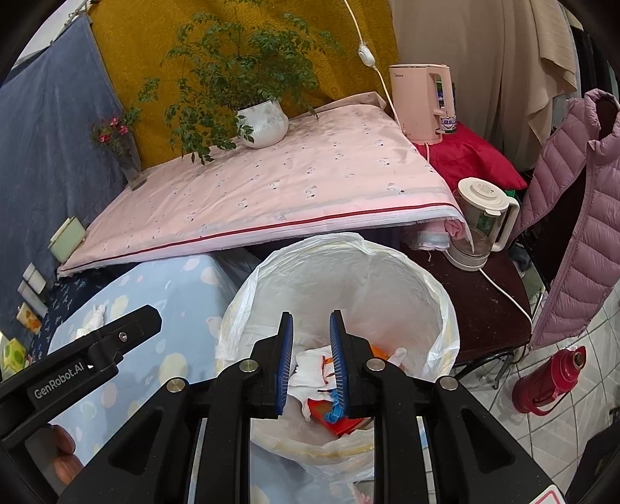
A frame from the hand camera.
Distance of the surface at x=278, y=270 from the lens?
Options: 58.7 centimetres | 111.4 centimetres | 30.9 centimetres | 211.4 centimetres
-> 30.9 centimetres
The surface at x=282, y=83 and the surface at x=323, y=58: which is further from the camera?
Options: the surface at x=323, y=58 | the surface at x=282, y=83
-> the surface at x=323, y=58
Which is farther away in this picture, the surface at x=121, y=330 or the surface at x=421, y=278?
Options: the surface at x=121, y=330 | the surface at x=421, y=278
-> the surface at x=421, y=278
